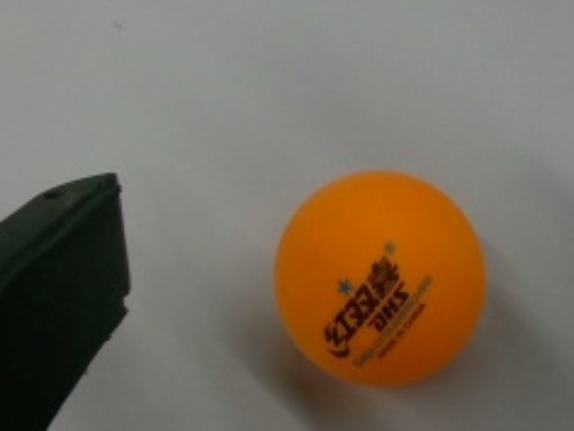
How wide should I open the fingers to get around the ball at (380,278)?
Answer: Roughly 4cm.
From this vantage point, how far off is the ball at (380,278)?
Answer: I'd say 8cm.
